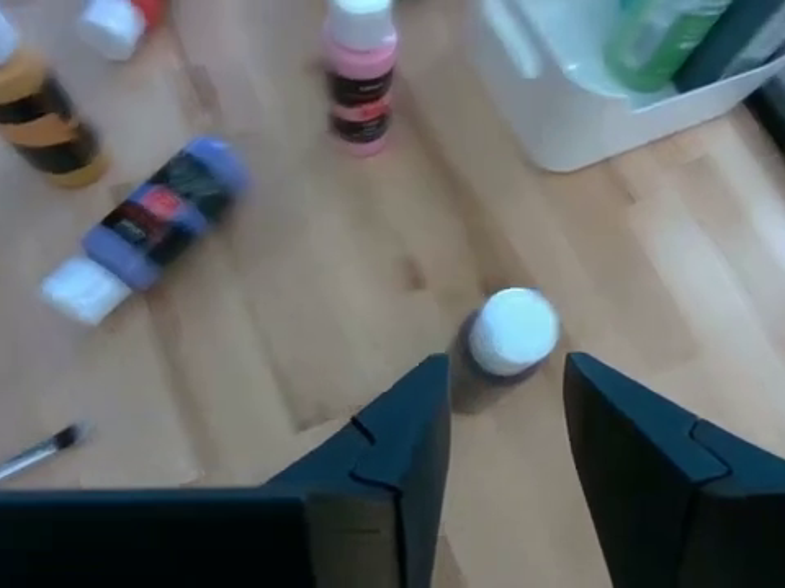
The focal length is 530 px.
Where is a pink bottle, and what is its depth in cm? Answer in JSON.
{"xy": [360, 26], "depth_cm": 22.4}
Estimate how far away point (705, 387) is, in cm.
29.6
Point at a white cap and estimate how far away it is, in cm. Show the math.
Position in the image: (512, 340)
Edge pixels: (479, 366), (545, 300)
Size in pixels = √((545 − 479)² + (366 − 300)²) = 93 px
True size ≈ 3.2 cm
Depth = focal length × true size / size in pixels = 530 × 3.2 / 93 = 18.2 cm
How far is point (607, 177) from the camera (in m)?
0.335
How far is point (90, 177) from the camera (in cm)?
26.5
